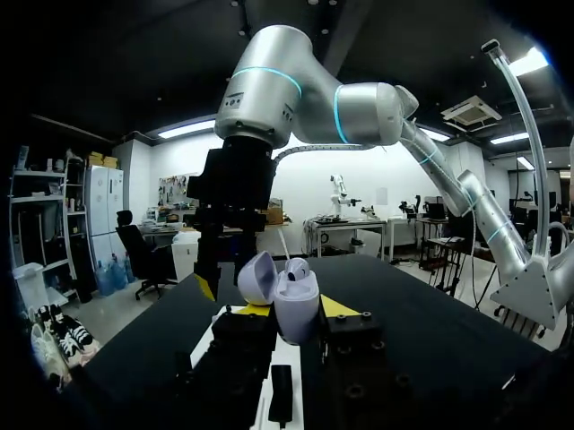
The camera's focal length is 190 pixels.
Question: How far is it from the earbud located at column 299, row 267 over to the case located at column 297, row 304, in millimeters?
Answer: 26 millimeters

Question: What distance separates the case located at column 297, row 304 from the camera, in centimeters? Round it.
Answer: 9 centimeters

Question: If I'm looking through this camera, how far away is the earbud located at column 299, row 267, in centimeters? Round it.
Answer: 11 centimeters

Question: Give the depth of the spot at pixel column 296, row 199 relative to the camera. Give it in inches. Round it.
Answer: 122 inches

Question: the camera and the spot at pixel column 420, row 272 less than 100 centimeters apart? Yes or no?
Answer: no

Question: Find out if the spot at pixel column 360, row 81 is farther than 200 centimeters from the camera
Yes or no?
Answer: yes

